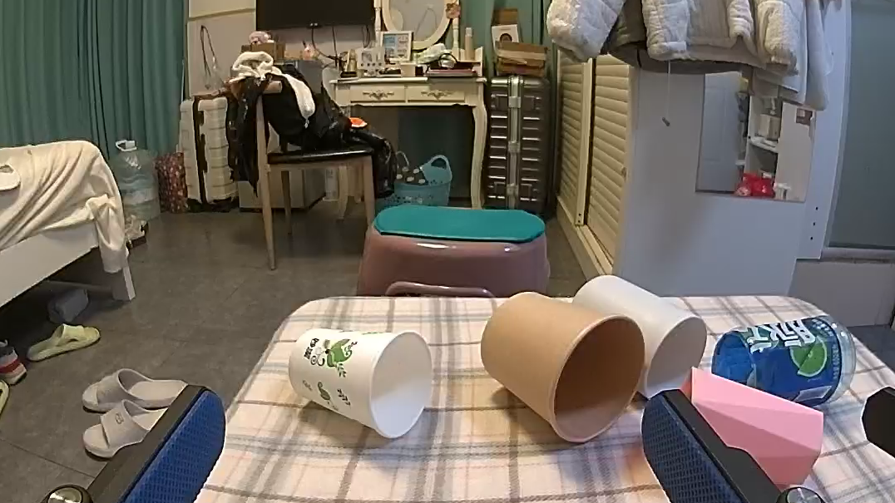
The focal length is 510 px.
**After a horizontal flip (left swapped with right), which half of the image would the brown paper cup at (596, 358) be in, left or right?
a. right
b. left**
b

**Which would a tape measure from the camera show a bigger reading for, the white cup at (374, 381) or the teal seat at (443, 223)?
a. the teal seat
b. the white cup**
a

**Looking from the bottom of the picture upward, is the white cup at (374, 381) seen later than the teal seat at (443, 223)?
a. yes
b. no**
b

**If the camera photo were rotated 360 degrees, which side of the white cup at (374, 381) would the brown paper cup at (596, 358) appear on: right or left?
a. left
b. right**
b

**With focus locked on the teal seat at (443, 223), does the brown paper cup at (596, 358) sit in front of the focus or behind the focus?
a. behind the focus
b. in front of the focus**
b

